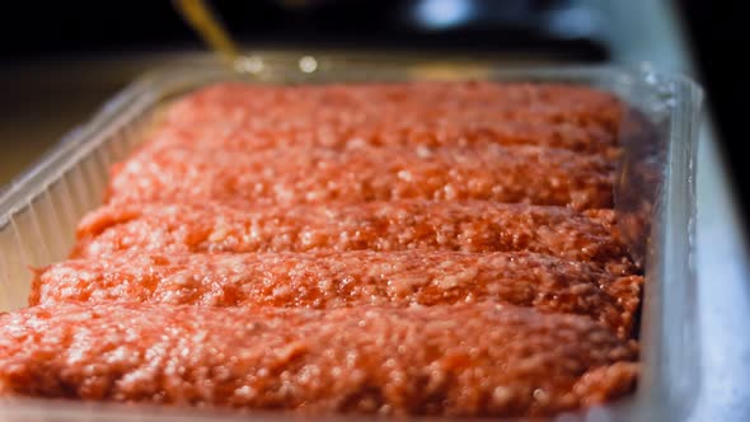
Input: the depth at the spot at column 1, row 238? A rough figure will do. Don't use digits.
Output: Twenty-six centimetres.
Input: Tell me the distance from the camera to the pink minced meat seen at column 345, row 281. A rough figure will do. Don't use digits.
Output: Twenty-three centimetres.
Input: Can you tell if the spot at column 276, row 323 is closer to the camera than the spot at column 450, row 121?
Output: Yes.
